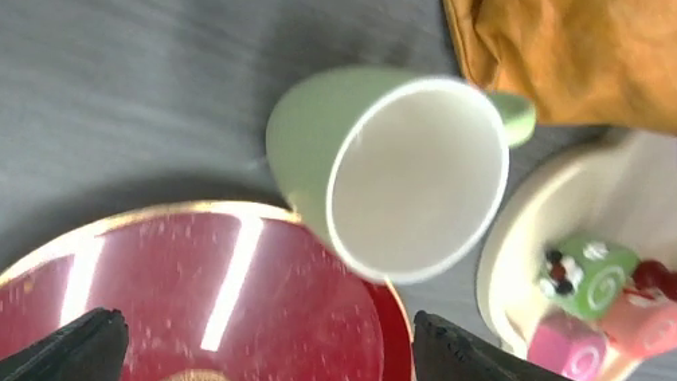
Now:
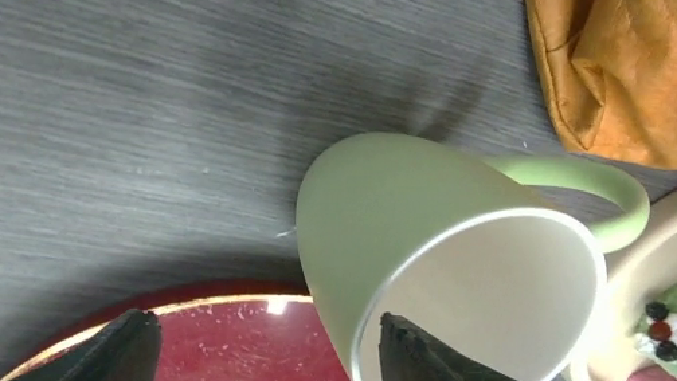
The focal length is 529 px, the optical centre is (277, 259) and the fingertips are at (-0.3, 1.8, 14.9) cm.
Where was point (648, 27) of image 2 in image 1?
out of view
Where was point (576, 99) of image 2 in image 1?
[480, 59]
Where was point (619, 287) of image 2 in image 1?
[524, 238]
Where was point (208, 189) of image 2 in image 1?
[192, 119]
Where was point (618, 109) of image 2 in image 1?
[511, 68]
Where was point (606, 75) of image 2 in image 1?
[500, 39]
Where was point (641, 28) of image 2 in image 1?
out of view
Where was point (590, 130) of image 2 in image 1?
[492, 83]
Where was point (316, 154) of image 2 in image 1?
[280, 95]
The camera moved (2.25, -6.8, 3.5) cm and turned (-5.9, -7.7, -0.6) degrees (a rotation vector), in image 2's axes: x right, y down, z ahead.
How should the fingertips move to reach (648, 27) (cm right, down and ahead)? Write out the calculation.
In image 1: out of view, so can't triangulate
Estimated depth: about 18.1 cm
Right of the camera: about 12.9 cm
Down from the camera: about -8.1 cm
Offset = (right, down, depth) - fingertips = (12.9, -8.1, 18.1) - (-0.3, 1.8, 14.9) = (13.2, -9.9, 3.2) cm
Between the fingers? no
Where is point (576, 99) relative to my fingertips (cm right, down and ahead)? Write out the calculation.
In image 1: (480, 59)
Lens distortion: small
With the camera's turn undone = (480, 59) rotated by (5.9, 7.7, 0.6) degrees = (582, -19)
Shift in y = -19 - 99 = -118 px
Pixels from centre = -19 - 259 = -278 px
Depth = (focal length * move down - pixels from centre * move ahead) / shift = (529 * (-6.8) - (-278) * 3.5) / (-118) = (-3597.2 - (-973)) / (-118) = -2624.2 / (-118) = 22.2 cm
Right of the camera: about 12.7 cm
Down from the camera: about -6.8 cm
Offset = (right, down, depth) - fingertips = (12.7, -6.8, 22.2) - (-0.3, 1.8, 14.9) = (13.0, -8.6, 7.3) cm
Between the fingers? no
